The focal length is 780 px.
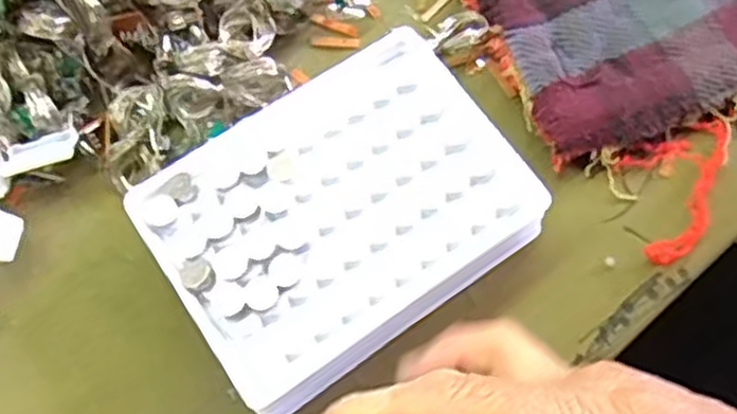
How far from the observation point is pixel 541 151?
32.6cm

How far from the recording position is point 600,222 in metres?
0.317

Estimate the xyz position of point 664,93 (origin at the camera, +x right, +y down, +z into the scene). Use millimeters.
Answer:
(123, -47, 316)

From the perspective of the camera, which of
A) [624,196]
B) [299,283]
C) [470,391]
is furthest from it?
[624,196]

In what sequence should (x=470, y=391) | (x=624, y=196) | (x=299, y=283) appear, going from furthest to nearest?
(x=624, y=196), (x=299, y=283), (x=470, y=391)

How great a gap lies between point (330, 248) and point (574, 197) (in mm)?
107

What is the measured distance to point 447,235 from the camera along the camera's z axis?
0.288 m

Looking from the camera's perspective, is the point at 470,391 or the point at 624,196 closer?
the point at 470,391

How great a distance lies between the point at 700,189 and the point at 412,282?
129 mm

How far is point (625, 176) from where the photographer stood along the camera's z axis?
323 millimetres

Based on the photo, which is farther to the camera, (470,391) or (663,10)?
(663,10)

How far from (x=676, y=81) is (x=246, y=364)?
20.7 cm

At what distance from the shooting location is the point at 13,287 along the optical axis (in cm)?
31.3

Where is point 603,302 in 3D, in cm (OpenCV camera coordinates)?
(9.3, 3.8, 30.5)

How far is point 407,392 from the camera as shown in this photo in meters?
0.183

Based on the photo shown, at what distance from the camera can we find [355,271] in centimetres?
28.3

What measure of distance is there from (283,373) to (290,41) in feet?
0.505

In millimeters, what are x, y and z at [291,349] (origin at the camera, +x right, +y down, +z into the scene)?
(-26, 50, 273)

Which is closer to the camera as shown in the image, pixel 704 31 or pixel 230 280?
pixel 230 280

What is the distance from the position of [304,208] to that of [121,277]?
8.1 cm

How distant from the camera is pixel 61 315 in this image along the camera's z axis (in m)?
0.310

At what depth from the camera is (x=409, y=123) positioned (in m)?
0.304

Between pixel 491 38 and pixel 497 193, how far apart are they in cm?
8.1
